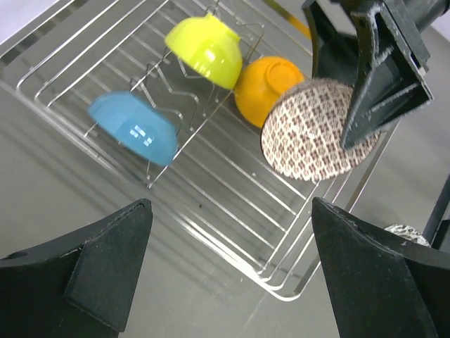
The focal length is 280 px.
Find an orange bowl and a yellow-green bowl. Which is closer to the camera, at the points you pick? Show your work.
Orange bowl: at (271, 75), depth: about 37.6 cm
Yellow-green bowl: at (202, 41), depth: about 33.0 cm
Compare the depths: 33.0 < 37.6
Closer to the camera: yellow-green bowl
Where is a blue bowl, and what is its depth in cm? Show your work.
Position in the image: (130, 120)
Edge pixels: (100, 96), (173, 154)
Size in pixels = sqrt((173 - 100)^2 + (154 - 96)^2) = 93 px
True size: about 10.4 cm
Distance from the camera = focal length * true size / size in pixels = 280 * 10.4 / 93 = 31.3 cm
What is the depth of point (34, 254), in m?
0.074
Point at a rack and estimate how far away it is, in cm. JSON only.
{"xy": [219, 189], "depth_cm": 41.1}
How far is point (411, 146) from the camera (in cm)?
50.8
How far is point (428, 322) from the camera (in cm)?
6.3
